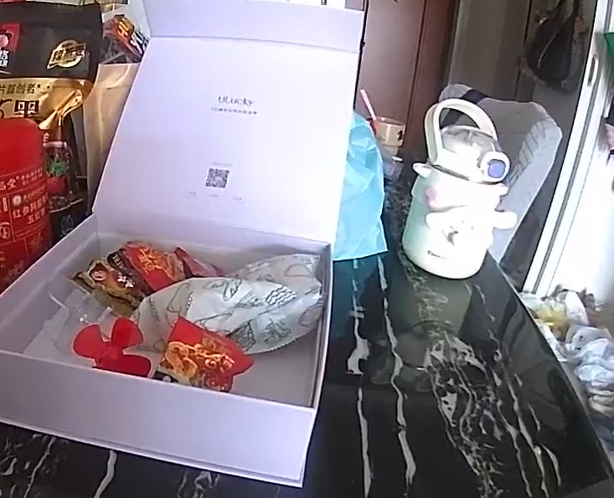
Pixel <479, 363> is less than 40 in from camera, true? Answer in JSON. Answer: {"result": true}
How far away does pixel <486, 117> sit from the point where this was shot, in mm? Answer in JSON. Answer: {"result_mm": 557}
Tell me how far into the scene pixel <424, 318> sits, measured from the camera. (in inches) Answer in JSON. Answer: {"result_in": 18.9}
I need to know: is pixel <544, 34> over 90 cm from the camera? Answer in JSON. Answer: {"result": true}
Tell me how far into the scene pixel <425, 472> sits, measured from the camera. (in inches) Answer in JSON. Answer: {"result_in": 11.8}
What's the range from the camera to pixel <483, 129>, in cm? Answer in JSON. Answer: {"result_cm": 55.6}
